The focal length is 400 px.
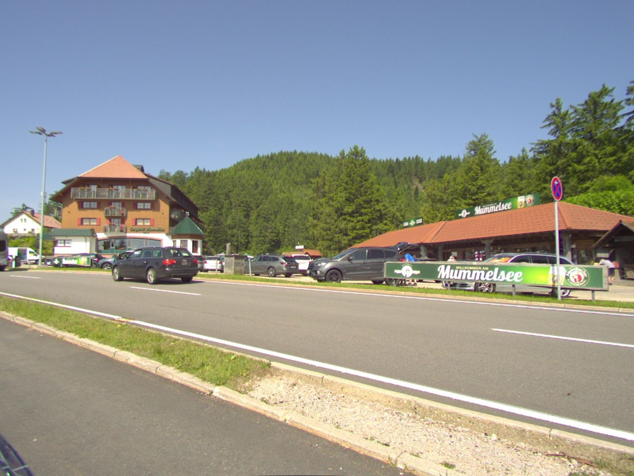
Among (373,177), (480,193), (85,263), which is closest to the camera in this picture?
(85,263)

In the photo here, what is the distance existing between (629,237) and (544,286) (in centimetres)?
1863

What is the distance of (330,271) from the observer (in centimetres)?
1658

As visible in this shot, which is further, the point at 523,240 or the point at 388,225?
the point at 388,225

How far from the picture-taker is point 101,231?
6836 centimetres

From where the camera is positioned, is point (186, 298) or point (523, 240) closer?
point (186, 298)

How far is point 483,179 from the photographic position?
6635cm

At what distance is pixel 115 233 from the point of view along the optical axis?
225 ft

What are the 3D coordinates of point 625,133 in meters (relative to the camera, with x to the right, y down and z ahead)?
(41.62, -13.67, 55.11)

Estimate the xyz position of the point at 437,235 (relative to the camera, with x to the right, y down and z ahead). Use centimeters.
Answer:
(1236, -20, 4115)

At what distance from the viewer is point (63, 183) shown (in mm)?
68644

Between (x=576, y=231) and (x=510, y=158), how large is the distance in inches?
2235

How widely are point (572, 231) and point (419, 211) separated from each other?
4891 cm

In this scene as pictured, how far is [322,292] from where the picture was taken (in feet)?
40.4

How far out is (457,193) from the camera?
7191 cm

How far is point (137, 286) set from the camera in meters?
14.3

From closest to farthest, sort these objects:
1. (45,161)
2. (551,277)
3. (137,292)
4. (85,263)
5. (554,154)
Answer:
(551,277), (137,292), (85,263), (45,161), (554,154)

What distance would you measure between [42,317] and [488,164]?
226 ft

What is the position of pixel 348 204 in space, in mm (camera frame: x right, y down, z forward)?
(5286, -5420, 67248)

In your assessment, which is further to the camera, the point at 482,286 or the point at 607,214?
the point at 607,214

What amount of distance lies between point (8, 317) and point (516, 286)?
13468 millimetres

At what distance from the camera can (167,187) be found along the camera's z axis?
71.6 meters

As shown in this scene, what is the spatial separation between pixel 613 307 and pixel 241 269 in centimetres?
1338
